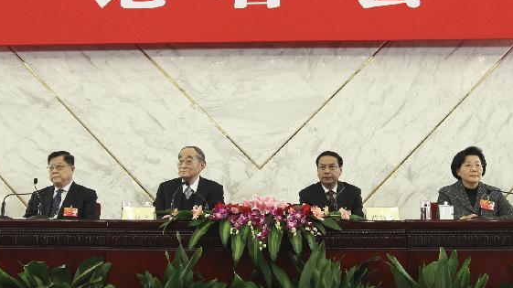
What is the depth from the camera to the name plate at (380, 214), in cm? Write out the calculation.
Edges: (365, 214), (399, 213)
Real size across the view ≈ 17.1 cm
Size in pixels = √((399 − 365)² + (214 − 213)²) = 34 px
Focal length ≈ 730 px
Distance = focal length × real size ÷ size in pixels = 730 × 17.1 ÷ 34 = 367.1 cm
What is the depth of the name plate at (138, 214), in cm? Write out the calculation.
Edges: (121, 212), (155, 213)
Real size across the view ≈ 17.2 cm
Size in pixels = √((155 − 121)² + (213 − 212)²) = 34 px
Distance = focal length × real size ÷ size in pixels = 730 × 17.2 ÷ 34 = 369.3 cm
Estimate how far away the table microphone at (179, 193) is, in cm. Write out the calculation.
Edges: (180, 177), (180, 210)
Real size across the view ≈ 19.8 cm
Size in pixels = 210 − 177 = 33 px
Distance = focal length × real size ÷ size in pixels = 730 × 19.8 ÷ 33 = 438.0 cm
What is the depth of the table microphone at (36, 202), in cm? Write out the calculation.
Edges: (44, 187), (44, 218)
Real size across the view ≈ 18.5 cm
Size in pixels = 218 − 187 = 31 px
Distance = focal length × real size ÷ size in pixels = 730 × 18.5 ÷ 31 = 435.6 cm
